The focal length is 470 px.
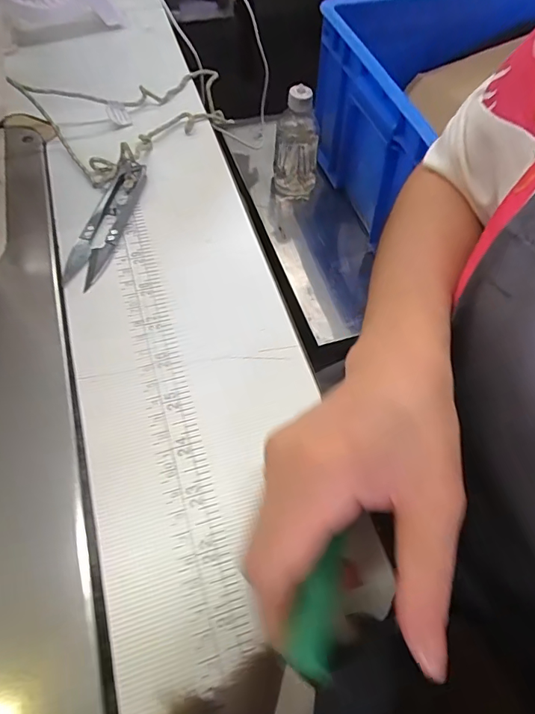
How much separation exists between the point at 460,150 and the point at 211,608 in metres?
0.284

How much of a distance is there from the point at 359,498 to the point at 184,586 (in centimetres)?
9.3

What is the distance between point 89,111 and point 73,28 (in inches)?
5.46

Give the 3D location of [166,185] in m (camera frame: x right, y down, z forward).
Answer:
(-0.068, -0.116, 0.329)

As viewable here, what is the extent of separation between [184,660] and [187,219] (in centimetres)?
24.8

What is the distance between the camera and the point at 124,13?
44.4cm

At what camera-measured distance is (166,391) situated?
0.808 ft

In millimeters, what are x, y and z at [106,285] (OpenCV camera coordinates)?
(-93, -40, 281)

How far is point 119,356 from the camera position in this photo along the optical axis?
10.08 inches

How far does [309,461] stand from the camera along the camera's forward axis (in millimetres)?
155

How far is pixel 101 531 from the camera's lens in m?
0.207

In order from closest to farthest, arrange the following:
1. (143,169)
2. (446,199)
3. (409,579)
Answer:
1. (409,579)
2. (446,199)
3. (143,169)

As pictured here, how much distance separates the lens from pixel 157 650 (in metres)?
0.185

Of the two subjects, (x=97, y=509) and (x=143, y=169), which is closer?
(x=97, y=509)

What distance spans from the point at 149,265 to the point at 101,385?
84 millimetres

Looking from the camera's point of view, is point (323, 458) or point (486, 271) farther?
point (486, 271)

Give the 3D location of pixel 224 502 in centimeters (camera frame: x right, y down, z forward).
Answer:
(-1.9, 6.8, 21.7)

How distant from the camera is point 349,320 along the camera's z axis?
592mm

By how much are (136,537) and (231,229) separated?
0.643ft

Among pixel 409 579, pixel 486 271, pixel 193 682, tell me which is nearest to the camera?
pixel 409 579

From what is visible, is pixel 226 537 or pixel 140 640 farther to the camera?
pixel 226 537

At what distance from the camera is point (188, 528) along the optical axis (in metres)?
0.211

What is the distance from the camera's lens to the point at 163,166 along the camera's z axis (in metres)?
0.338
